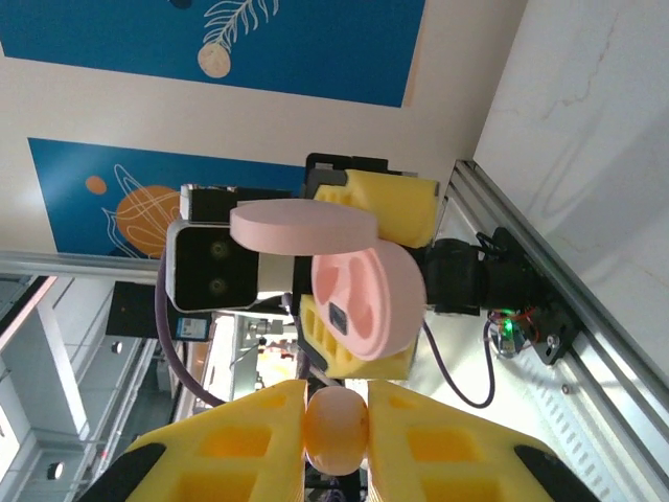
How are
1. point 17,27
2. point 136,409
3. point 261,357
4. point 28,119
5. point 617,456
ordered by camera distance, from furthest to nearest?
point 136,409
point 261,357
point 28,119
point 17,27
point 617,456

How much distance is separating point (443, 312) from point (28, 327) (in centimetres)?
421.7

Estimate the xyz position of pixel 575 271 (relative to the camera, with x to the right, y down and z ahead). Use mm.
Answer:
(259, 22, 434)

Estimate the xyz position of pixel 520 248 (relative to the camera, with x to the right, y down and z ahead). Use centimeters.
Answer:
(24.2, -0.4, 52.8)

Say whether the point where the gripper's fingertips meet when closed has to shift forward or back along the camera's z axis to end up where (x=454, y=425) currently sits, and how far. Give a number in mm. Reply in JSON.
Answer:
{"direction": "back", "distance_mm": 24}

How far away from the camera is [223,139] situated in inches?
27.73

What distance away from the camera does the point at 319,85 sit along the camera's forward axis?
660 mm

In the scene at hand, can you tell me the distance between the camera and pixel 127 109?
0.668 m

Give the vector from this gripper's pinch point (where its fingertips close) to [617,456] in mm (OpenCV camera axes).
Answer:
(253, 150, 269)

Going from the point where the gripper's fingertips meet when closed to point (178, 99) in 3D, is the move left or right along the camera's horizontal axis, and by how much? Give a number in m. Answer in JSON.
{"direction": "left", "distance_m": 0.252}

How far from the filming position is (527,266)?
19.68 inches

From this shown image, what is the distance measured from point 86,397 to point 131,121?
206.92 inches

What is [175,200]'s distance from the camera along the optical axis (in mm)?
764

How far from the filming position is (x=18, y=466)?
4147 mm

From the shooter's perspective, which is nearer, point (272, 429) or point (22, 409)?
point (272, 429)

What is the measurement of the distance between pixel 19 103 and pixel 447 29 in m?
0.688

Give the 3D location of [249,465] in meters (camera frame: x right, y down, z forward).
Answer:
(-0.012, 0.031, 0.059)

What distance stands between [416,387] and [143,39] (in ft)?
2.644

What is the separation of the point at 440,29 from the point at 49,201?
744 mm

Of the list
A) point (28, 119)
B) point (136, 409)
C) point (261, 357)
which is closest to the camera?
point (28, 119)

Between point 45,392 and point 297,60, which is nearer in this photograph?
point 297,60

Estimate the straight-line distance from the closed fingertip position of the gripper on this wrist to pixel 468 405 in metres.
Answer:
0.578

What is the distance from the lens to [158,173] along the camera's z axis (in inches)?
28.86

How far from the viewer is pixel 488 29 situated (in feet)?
2.054

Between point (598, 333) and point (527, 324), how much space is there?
95 mm

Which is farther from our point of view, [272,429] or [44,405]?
[44,405]

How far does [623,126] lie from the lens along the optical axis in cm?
38.6
